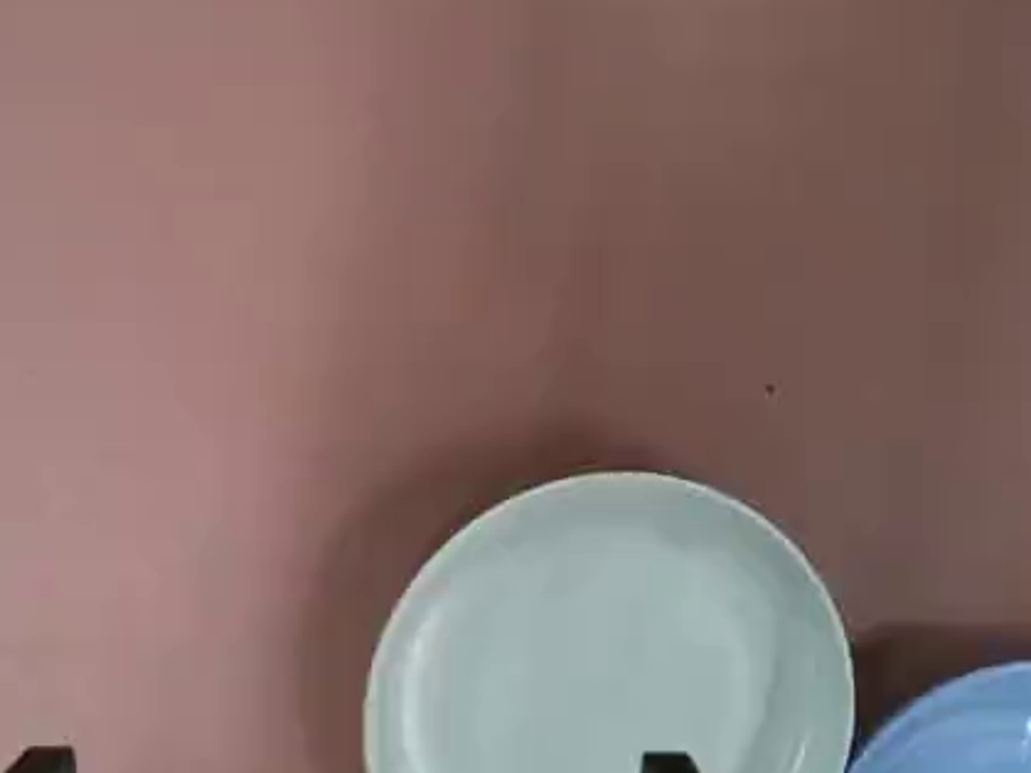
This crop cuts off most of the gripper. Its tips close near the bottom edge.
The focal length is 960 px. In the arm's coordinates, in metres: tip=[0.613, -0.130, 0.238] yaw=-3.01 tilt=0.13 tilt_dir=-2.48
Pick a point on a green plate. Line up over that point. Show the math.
Green plate: at (606, 702)
Where the gripper would land: (339, 545)
Offset right in the picture ≈ 0.110 m
Offset up in the picture ≈ -0.066 m
Picture right, in the arm's axes = (cos(yaw), sin(yaw)) = (cos(-3.01), sin(-3.01)) = (-0.991, -0.131)
Picture up, in the arm's axes = (-sin(yaw), cos(yaw)) = (0.131, -0.991)
Move = offset right × picture right + offset up × picture up = 0.110 × (-0.991, -0.131) + (-0.066) × (0.131, -0.991) = (-0.118, 0.051) m
New position = tip + move = (0.613, -0.130) + (-0.118, 0.051) = (0.495, -0.079) m
Length of the move = √((-0.118)² + 0.051²) = 0.129 m
Lined up before moving (within 0.02 m)? 0.129 ≥ 0.02, so no
